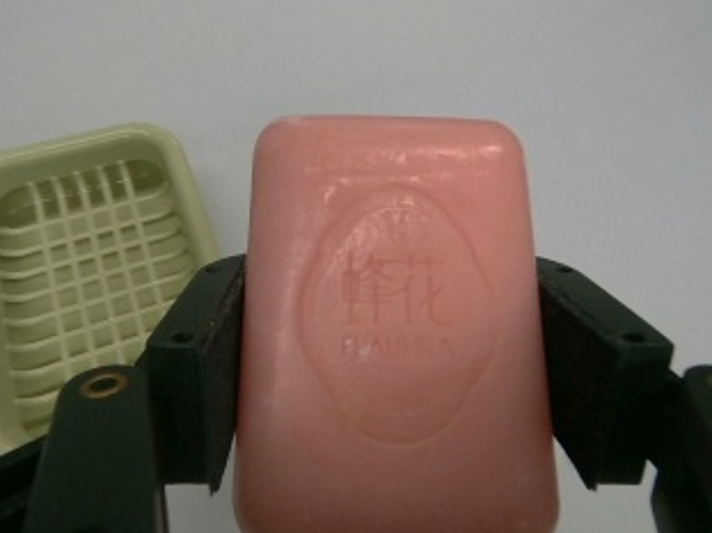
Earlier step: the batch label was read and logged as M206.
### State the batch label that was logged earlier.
The batch label logged earlier was M206.

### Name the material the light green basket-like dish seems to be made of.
It seems to be made of plastic.

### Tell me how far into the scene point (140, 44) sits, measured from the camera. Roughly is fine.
approximately 26 centimeters

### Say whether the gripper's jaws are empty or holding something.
The gripper's jaws are holding something between them.

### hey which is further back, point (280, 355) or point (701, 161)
point (701, 161)

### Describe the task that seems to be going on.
The gripper seems to be moving a bar of soap, perhaps to or from the dish beside it.

